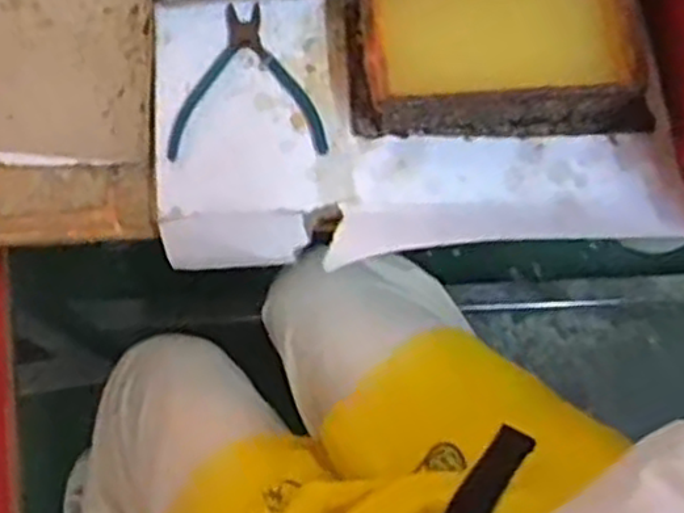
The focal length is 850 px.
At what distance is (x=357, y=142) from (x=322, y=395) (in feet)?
0.706

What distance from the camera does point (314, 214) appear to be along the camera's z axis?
66.1 cm

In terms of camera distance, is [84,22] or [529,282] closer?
[84,22]

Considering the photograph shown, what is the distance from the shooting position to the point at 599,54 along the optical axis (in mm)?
636

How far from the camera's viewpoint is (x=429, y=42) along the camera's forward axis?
673mm

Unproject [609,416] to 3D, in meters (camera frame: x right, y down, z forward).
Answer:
(0.459, 0.269, 1.503)

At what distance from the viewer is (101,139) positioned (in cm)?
70.2

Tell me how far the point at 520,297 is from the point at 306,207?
80.5 cm

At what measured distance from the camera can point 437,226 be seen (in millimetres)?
642

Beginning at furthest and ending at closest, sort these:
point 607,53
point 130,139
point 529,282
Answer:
1. point 529,282
2. point 130,139
3. point 607,53

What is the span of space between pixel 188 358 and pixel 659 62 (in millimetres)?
479

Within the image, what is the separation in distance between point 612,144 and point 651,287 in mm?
761

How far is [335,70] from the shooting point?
2.269 feet

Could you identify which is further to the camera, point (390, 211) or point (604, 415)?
point (604, 415)

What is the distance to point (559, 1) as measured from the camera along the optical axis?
660mm

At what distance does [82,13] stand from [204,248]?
10.03 inches

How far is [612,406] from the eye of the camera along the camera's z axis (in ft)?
4.924

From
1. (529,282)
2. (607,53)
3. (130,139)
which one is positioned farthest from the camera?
(529,282)

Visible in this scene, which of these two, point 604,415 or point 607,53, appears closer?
point 607,53

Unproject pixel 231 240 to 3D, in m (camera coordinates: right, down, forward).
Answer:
(-0.088, -0.014, 0.676)

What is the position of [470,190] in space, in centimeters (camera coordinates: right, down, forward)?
(10.0, -5.3, 66.2)

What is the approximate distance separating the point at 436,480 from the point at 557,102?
288 millimetres

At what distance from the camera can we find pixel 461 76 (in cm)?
67.3
